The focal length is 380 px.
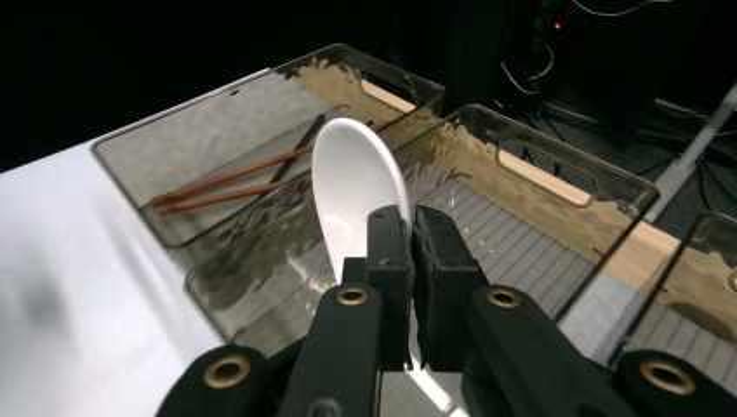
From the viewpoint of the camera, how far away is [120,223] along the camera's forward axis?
13.45 inches

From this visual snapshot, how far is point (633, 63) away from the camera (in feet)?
3.976

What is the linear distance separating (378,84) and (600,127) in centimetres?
142.5

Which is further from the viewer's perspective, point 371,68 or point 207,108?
point 371,68

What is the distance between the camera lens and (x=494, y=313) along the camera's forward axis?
2.52 inches

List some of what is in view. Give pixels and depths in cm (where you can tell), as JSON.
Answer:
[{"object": "white spoon", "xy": [353, 186]}, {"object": "smoky bins", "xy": [485, 138], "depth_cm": 32.5}]

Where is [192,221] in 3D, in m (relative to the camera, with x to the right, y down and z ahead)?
(-0.159, 0.012, 0.339)

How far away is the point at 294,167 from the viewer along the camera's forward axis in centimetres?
38.3

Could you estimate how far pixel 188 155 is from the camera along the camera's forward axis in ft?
1.183

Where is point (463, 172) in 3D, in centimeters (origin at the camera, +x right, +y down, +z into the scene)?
(9.0, -3.4, 35.9)

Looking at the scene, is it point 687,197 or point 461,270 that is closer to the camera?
point 461,270

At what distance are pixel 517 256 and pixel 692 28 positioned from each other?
3.725 feet

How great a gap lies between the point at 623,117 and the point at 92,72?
1.466m

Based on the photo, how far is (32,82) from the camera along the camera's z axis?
490 millimetres

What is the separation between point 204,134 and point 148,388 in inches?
8.79

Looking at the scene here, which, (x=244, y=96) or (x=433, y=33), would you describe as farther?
(x=433, y=33)

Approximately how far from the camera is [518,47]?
1371 millimetres

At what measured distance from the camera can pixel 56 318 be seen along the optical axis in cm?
27.7
